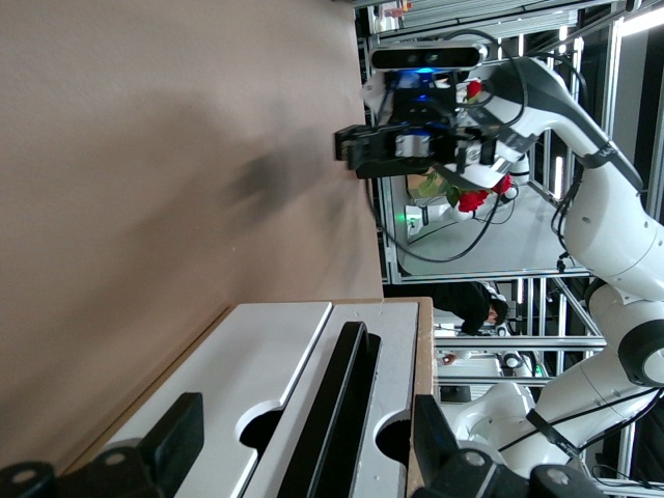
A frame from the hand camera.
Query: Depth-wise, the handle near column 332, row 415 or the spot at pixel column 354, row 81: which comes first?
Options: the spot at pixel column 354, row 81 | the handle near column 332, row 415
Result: the handle near column 332, row 415
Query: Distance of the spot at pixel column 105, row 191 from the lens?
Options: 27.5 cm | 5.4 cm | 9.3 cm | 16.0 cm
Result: 27.5 cm
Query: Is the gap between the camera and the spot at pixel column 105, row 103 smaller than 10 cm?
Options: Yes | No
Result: No
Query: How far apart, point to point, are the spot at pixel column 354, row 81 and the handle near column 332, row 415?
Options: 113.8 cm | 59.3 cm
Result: 113.8 cm
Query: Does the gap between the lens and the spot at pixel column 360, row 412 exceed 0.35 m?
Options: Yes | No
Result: No
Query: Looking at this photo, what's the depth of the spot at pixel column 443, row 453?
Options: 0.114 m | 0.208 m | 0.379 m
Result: 0.114 m
